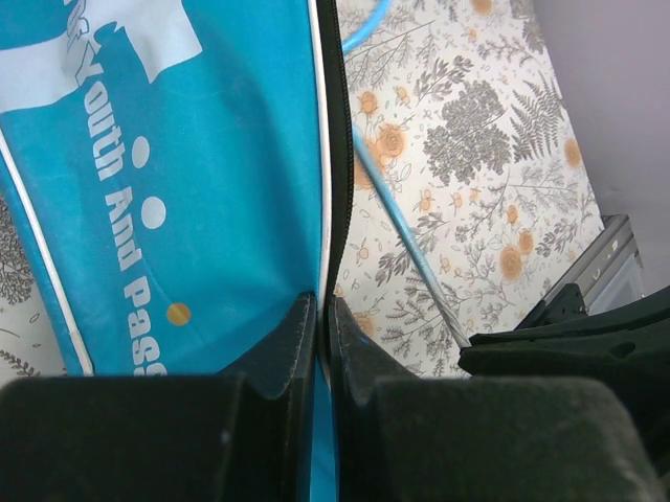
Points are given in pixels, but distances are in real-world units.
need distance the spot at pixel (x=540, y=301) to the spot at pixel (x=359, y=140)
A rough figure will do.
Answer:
30 centimetres
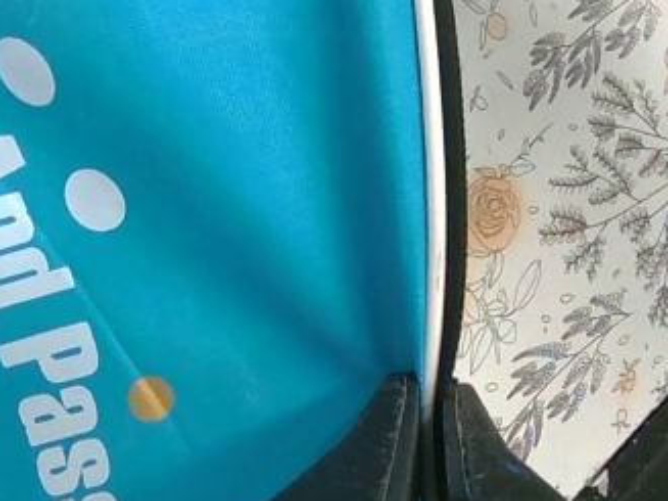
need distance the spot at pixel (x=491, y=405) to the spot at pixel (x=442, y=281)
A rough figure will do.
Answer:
15 centimetres
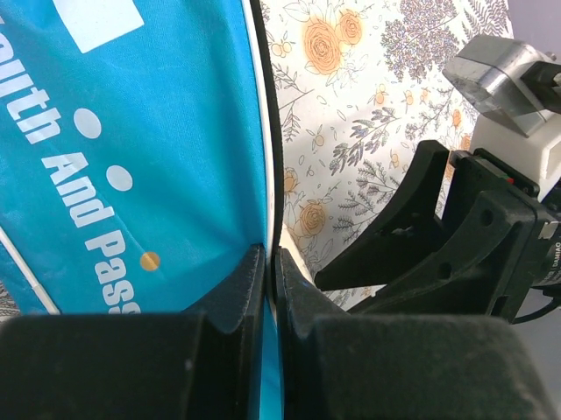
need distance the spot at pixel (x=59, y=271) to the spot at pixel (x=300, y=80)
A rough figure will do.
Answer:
21 centimetres
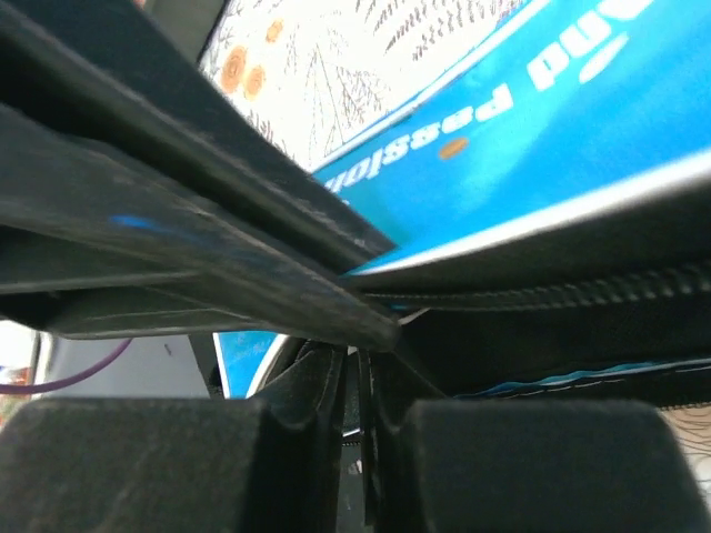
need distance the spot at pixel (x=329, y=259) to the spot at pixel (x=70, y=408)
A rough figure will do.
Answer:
5 centimetres
